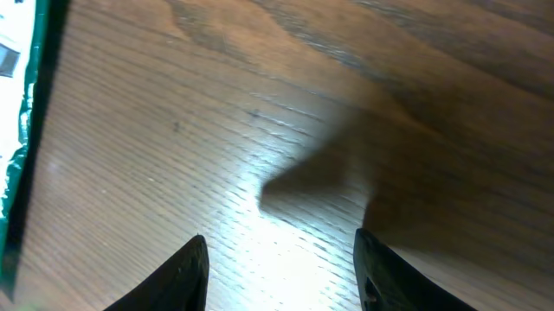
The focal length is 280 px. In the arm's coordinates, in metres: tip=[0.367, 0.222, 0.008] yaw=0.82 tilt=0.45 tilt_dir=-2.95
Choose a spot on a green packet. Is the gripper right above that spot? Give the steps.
Green packet: pixel (16, 77)
Spot straight below the gripper: (291, 233)
Offset right in the image: about -0.134 m
Offset up in the image: about 0.063 m
Image right, in the arm's axes = (cos(yaw), sin(yaw)) = (cos(0.82), sin(0.82)) = (0.682, 0.731)
Image up, in the arm's axes = (-sin(yaw), cos(yaw)) = (-0.731, 0.682)
Move = offset right * image right + offset up * image up = -0.134 * (0.682, 0.731) + 0.063 * (-0.731, 0.682) = (-0.137, -0.055) m
Goal = tip + move = (0.367, 0.222) + (-0.137, -0.055) = (0.230, 0.167) m
Distance to move = sqrt((-0.137)^2 + (-0.055)^2) = 0.148 m
Lined up (within 0.02 m)? 0.148 >= 0.02, so no
